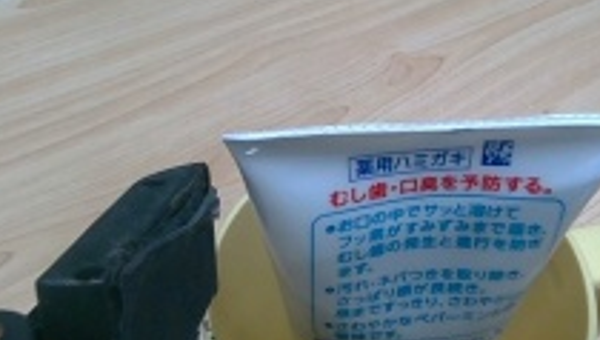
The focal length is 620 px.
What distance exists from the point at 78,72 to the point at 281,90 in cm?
10.4

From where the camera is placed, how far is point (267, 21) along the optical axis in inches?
14.00

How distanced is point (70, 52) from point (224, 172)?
0.119 meters

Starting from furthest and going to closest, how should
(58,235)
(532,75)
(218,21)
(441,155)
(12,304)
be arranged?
(218,21)
(532,75)
(58,235)
(12,304)
(441,155)

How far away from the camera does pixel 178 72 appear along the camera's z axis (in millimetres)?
328

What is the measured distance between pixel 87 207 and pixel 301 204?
202mm

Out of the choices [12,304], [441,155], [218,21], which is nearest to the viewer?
[441,155]

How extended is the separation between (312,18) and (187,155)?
0.119 metres

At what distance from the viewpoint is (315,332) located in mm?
106

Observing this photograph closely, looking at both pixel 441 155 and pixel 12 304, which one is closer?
pixel 441 155

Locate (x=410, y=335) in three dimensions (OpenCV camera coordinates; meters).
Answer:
(0.021, 0.031, 0.114)

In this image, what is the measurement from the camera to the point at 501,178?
94 millimetres

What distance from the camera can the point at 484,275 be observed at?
10.5 centimetres

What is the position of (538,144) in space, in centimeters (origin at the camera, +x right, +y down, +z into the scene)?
(3.6, -0.4, 8.9)

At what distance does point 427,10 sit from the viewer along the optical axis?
0.363m

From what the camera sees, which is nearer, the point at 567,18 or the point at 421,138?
the point at 421,138

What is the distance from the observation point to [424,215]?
0.098 m

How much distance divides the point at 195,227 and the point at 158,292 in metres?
0.012

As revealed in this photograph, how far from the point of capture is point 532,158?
9.1 cm

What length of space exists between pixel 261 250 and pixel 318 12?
0.760 ft

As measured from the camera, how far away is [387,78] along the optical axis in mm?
326

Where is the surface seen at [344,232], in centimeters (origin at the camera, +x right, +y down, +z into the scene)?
(0.7, 1.0, 9.7)
